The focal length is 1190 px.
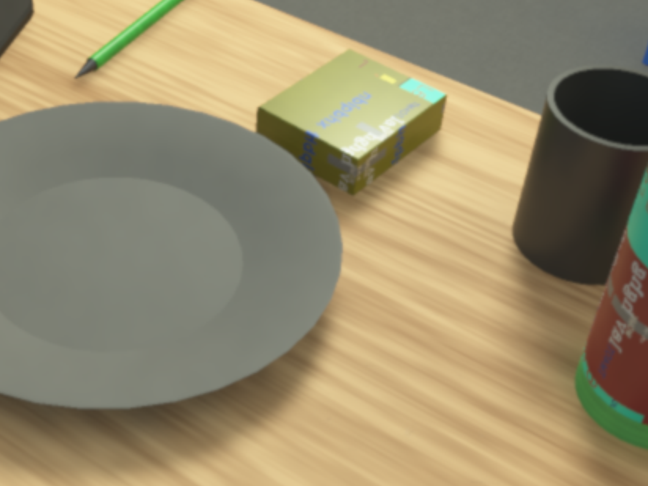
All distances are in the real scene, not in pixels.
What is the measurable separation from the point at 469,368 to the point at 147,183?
0.20 meters

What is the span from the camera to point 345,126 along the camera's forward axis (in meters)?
0.67

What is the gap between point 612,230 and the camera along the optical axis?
1.965 ft

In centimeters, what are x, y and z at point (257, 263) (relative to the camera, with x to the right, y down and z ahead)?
(-3.4, 1.0, 60.2)

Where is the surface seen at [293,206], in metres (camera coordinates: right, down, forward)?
(-0.016, -0.019, 0.625)

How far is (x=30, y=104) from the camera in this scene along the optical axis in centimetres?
70.0

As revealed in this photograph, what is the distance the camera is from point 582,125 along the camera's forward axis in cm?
64.1

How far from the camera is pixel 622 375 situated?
1.730 ft

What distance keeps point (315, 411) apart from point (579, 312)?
153mm

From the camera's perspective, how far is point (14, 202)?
623mm

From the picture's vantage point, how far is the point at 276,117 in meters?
0.67

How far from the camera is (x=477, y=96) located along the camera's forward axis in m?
0.75
